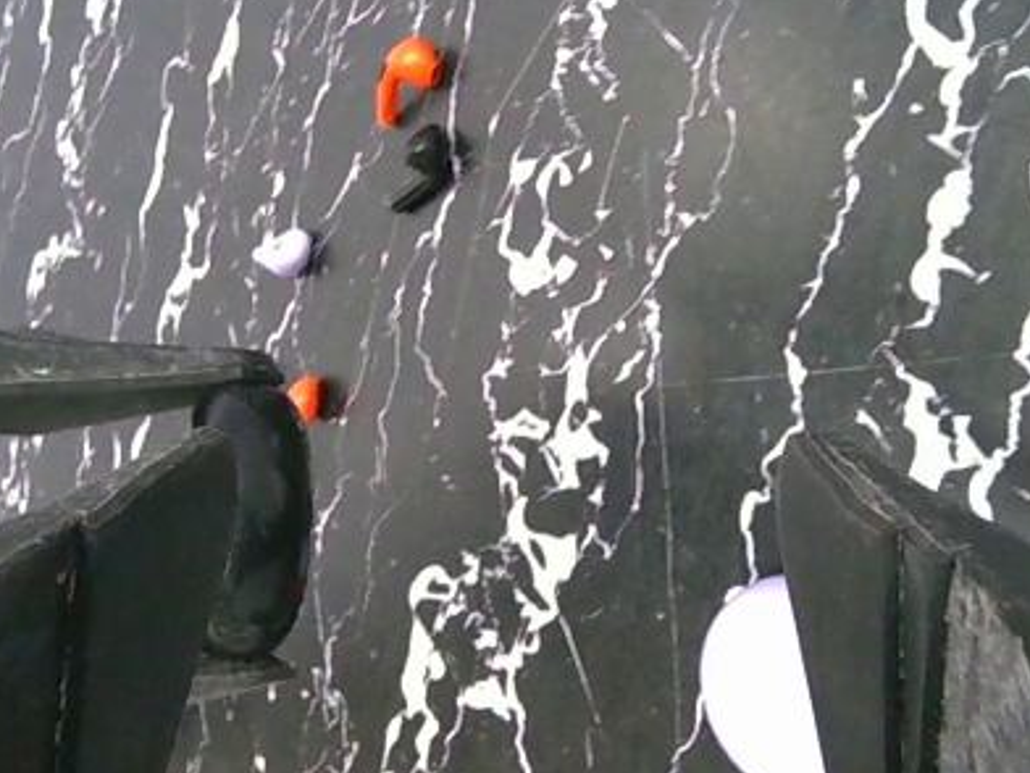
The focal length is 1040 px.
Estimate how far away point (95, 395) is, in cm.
18.6
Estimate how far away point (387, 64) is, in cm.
32.5
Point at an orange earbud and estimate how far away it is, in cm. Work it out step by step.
Position in the image: (411, 64)
Opposite edges: (375, 106), (435, 46)
Span in the image = sqrt((435 - 375)**2 + (106 - 46)**2) = 85 px
Real span ~ 2.8 cm
Depth = focal length * real span / span in the image = 1040 * 2.8 / 85 = 34.3 cm
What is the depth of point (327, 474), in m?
0.365
